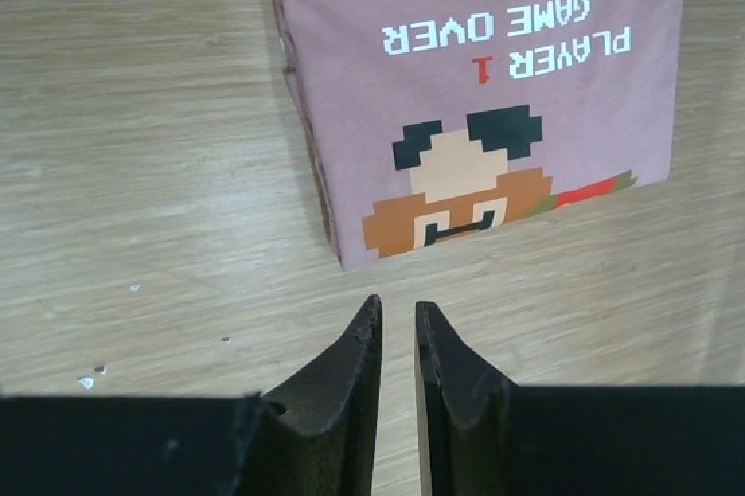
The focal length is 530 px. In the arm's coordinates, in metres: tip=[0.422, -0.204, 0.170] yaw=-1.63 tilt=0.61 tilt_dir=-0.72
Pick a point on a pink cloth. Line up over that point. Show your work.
Pink cloth: pixel (484, 58)
Spot straight below the gripper: (287, 168)
Error right in the picture ≈ 0.095 m
Error up in the picture ≈ 0.055 m
Picture right, in the arm's axes = (cos(yaw), sin(yaw)) = (cos(-1.63), sin(-1.63)) = (-0.059, -0.998)
Picture up, in the arm's axes = (-sin(yaw), cos(yaw)) = (0.998, -0.059)
Move = error right × picture right + error up × picture up = 0.095 × (-0.059, -0.998) + 0.055 × (0.998, -0.059) = (0.049, -0.098) m
New position = tip + move = (0.422, -0.204) + (0.049, -0.098) = (0.471, -0.302) m
Length of the move = √(0.049² + (-0.098)²) = 0.110 m
Already lined up (within 0.02 m)? 0.110 ≥ 0.02, so no
